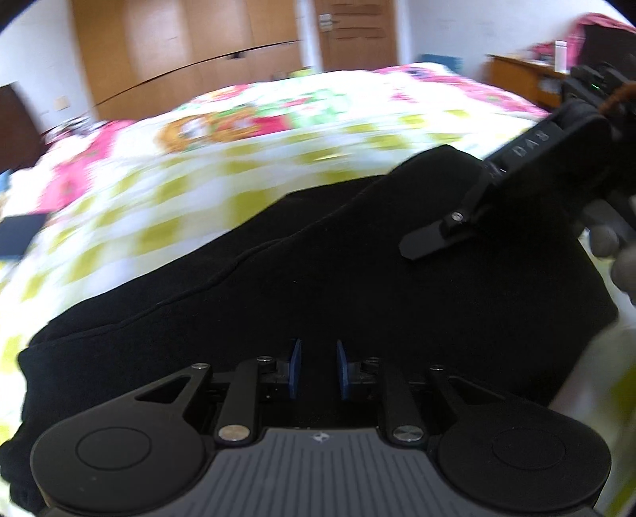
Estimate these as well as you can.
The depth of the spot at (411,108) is 0.561 m.
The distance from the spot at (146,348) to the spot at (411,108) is 0.655 m.
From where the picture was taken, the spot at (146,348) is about 0.165 m away.
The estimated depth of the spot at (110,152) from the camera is 0.695 m.
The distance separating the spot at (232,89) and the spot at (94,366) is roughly 1.068 m.
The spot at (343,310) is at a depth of 0.170 m.
